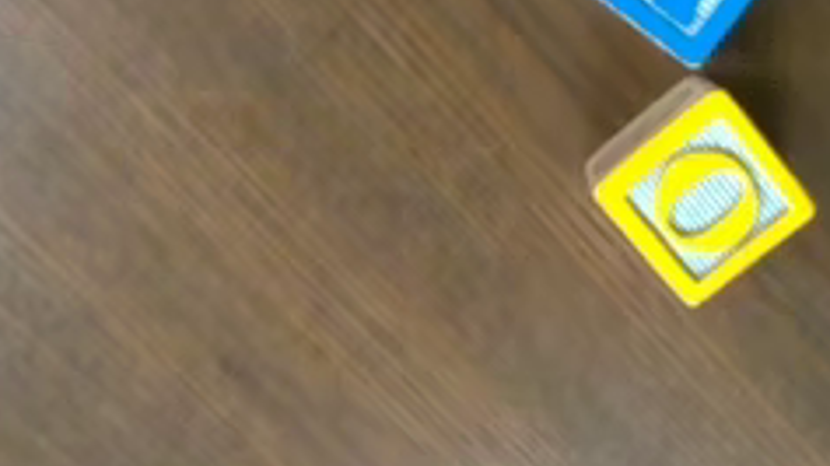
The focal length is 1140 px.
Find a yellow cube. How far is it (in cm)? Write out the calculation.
Location: (698, 190)
Edge pixels: (631, 240), (761, 139)
Size in the image = √((761 - 631)² + (240 - 139)²) = 165 px
Actual size ≈ 3.0 cm
Depth = focal length · actual size / size in the image = 1140 · 3.0 / 165 = 20.7 cm
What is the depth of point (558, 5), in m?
0.230
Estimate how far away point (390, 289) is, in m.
0.248
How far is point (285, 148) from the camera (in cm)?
23.9
